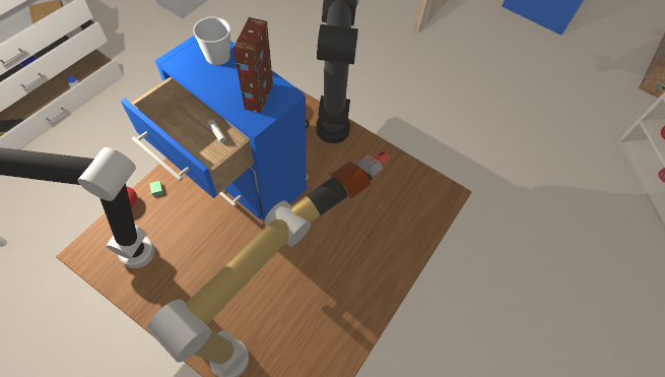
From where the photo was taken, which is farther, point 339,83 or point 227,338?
point 339,83

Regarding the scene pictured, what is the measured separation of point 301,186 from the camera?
4.646 ft

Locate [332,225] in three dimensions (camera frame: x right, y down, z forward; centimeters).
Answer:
(0.0, 10.9, 140.8)

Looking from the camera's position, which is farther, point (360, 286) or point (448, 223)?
point (448, 223)

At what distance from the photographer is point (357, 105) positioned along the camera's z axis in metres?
2.474

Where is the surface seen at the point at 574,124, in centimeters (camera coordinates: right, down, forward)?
(129.9, -34.4, 247.8)

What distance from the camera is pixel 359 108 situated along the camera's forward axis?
2465mm

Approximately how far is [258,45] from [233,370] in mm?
744

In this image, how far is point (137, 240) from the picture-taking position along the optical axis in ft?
4.083

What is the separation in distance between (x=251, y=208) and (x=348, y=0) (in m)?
0.653

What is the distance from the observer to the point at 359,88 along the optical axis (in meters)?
2.531

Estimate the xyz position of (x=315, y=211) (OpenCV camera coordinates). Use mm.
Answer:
(-38, 52, 1060)

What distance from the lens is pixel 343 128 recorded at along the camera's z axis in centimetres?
154.3

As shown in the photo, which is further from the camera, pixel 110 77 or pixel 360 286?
pixel 110 77

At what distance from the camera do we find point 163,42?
2631 millimetres

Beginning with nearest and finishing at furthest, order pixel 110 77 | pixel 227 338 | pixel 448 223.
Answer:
1. pixel 227 338
2. pixel 448 223
3. pixel 110 77

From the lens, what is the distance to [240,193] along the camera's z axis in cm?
134.0

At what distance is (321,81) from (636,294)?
5.952ft

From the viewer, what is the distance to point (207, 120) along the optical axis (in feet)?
3.966

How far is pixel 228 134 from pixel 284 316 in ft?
1.642

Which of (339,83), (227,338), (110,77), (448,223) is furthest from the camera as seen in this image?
(110,77)

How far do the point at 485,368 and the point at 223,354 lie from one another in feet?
4.012

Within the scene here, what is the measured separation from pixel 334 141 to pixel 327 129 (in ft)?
0.151
